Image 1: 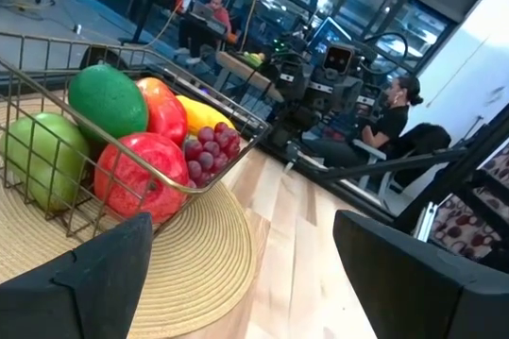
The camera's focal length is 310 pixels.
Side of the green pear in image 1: left.
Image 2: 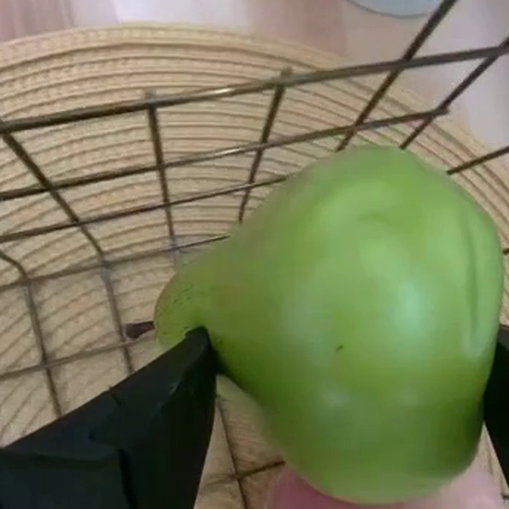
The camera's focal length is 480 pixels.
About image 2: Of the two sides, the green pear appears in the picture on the right.
